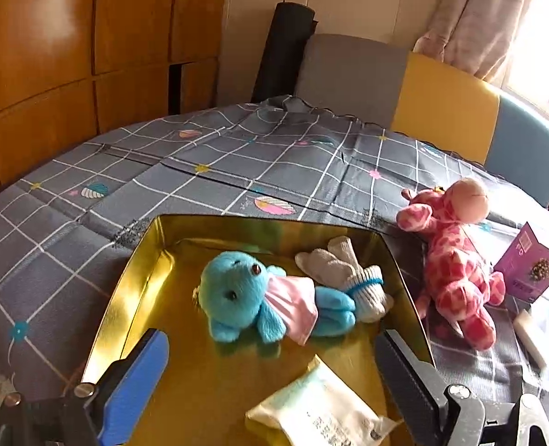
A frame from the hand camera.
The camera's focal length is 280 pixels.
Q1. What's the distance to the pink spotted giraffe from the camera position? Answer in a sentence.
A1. It's about 262 millimeters away.

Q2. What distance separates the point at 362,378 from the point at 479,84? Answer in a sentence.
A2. That's roughly 1068 millimeters.

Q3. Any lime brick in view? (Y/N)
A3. N

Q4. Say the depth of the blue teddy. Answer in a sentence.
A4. I'd estimate 229 millimeters.

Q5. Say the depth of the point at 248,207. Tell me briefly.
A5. Depth: 434 millimeters.

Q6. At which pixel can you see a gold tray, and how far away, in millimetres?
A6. 125,285, 237 millimeters

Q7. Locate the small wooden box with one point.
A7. I can't see the small wooden box here.

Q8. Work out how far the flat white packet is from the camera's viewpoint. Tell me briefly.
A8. Approximately 170 millimeters.

